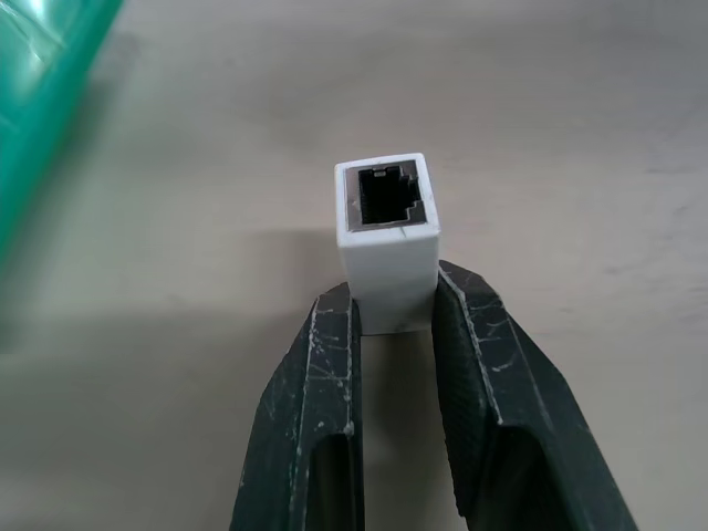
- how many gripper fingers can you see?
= two
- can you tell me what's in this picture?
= two scuffed black gripper fingers are around a small white block with a network-style socket in its end, above a plain greyish surface, with part of a shiny green object in the top left corner.
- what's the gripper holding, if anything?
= a small white ethernet-style coupler
- Using depth, how far is point (x=314, y=333) from the tiny white plastic coupler at (x=386, y=233)? Measure in m.
= 0.02
